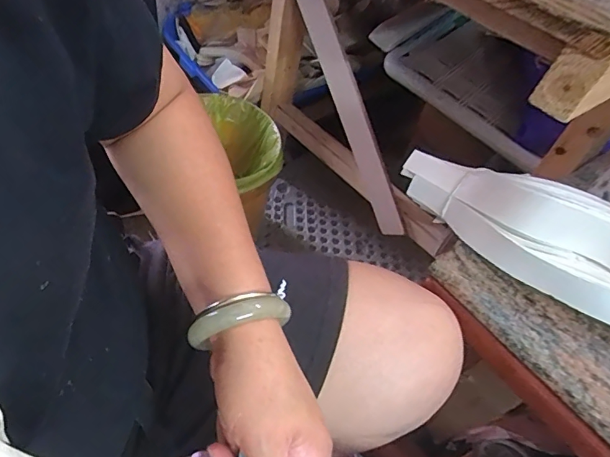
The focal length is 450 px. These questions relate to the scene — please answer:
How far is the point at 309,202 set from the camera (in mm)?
1152

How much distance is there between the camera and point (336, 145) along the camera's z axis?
99.0cm

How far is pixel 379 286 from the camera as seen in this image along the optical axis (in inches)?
17.43

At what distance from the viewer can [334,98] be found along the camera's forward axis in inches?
34.83

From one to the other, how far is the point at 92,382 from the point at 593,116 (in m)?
0.60

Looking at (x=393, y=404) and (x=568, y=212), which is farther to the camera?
(x=568, y=212)

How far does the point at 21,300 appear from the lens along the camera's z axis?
0.504ft

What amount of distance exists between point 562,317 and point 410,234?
17.57 inches

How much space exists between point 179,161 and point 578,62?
33.3 cm

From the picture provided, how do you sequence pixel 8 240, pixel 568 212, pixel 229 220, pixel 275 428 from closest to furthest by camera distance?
pixel 8 240
pixel 275 428
pixel 229 220
pixel 568 212

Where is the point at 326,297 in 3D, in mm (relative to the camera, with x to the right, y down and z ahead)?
(16, 62, 412)

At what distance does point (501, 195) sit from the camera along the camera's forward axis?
48.9 cm

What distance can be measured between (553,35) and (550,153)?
0.899 ft

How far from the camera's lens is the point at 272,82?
1.03 meters

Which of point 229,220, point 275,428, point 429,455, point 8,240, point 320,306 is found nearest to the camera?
point 8,240

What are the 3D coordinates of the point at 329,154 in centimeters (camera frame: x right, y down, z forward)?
(4.6, -15.9, 100.3)

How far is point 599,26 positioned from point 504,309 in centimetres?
24.9

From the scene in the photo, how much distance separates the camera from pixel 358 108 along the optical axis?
85.7cm

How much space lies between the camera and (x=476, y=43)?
1135mm

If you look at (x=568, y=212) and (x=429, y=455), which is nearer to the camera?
(x=568, y=212)

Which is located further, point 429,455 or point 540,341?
point 429,455

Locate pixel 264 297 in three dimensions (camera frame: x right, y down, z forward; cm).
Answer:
(-2.8, 4.5, 29.2)

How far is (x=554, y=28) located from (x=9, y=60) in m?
0.41
